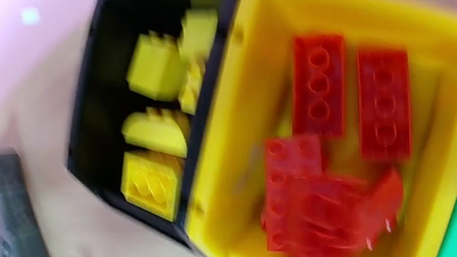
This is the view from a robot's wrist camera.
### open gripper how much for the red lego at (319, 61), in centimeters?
I'd say 3.0 cm.

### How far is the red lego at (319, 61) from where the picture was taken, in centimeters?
Roughly 18.1 cm.

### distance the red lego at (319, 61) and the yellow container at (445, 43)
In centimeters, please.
roughly 8.0 cm

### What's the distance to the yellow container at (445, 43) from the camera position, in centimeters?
Roughly 12.1 cm from the viewpoint.

